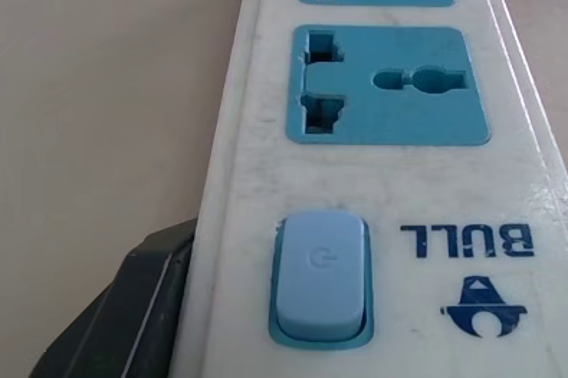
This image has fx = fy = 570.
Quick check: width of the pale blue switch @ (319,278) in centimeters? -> 1.3 centimetres
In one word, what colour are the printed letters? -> Blue
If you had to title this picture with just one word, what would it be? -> Sockets
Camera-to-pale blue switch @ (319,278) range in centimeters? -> 7.2 centimetres
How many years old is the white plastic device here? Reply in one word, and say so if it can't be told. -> Unknown
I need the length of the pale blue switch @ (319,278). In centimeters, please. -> 1.9 centimetres
